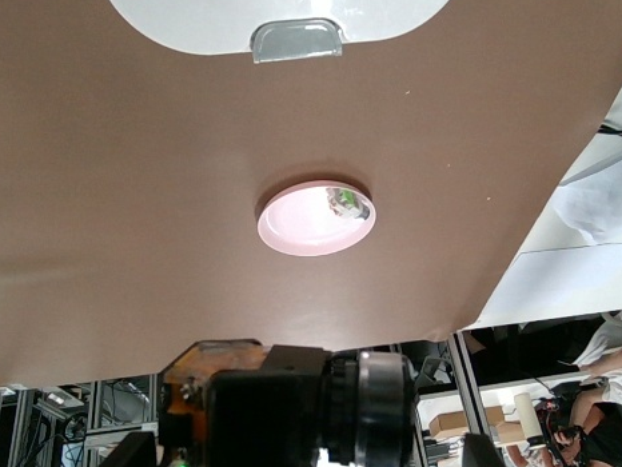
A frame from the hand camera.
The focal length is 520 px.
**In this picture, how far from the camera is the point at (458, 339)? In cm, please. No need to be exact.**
130

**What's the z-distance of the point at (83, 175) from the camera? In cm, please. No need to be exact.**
68

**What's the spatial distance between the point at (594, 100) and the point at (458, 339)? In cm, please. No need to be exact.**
78

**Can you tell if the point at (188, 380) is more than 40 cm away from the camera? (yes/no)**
No.

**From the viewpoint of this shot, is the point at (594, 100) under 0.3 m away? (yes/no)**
No.

